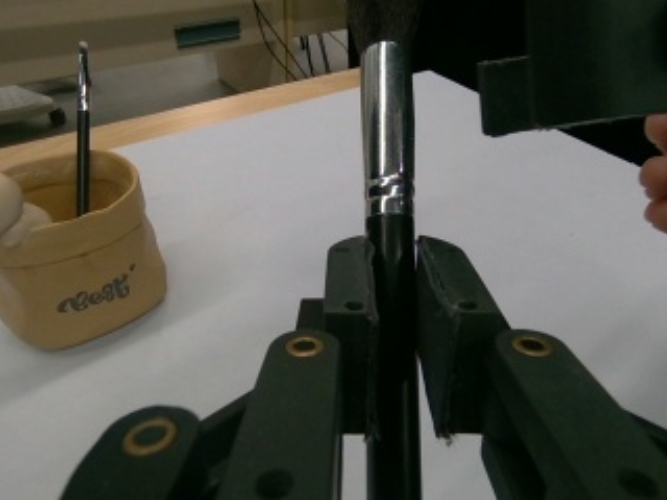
Does the shiny silver ferrule at (386, 98) surpass 2.5 cm in width?
no

How distant is the tan cup at (78, 280) from the shiny silver ferrule at (386, 98)? (in centimeters) Roughly is fine. Leave out the unit.
19

Depth check: which is nearer the camera, the tan cup or the shiny silver ferrule at (386, 98)?
shiny silver ferrule

